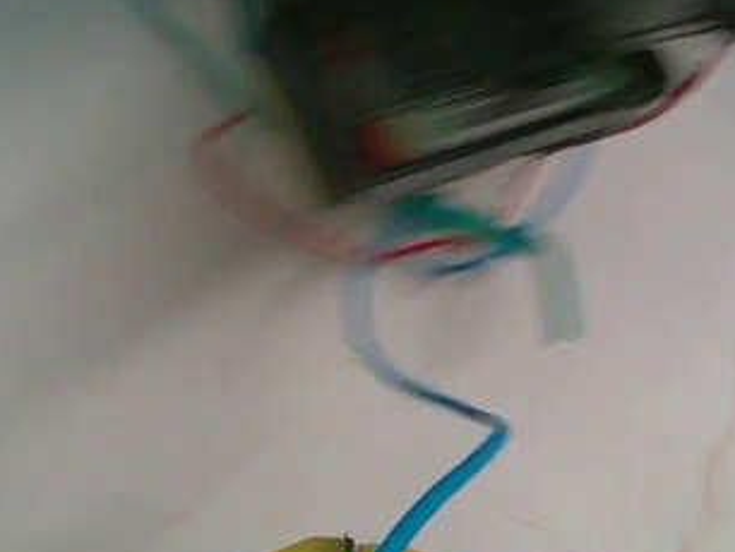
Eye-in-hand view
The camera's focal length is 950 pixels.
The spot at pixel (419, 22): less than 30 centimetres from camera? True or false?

True

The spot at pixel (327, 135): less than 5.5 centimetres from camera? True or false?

False

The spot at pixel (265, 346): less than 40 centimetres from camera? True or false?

True

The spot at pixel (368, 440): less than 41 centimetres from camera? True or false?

True

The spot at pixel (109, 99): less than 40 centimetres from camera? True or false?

True

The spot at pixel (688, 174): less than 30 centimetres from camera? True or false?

True

